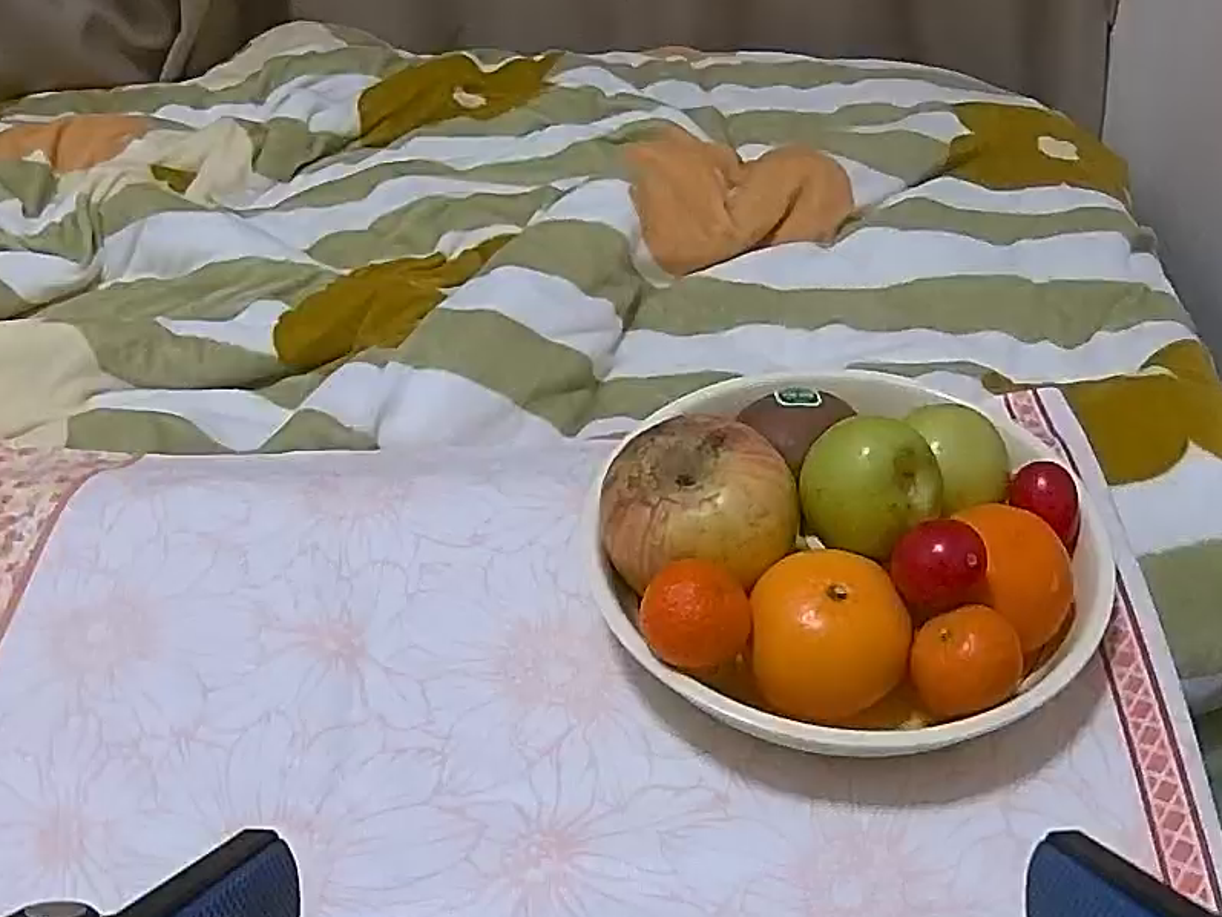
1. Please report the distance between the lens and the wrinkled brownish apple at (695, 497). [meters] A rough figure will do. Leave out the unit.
0.39
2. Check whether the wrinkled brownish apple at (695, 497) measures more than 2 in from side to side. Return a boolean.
true
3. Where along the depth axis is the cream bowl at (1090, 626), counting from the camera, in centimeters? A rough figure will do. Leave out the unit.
38
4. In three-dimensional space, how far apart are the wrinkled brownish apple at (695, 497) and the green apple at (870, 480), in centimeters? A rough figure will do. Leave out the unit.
6
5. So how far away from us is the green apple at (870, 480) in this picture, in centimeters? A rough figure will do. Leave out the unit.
39
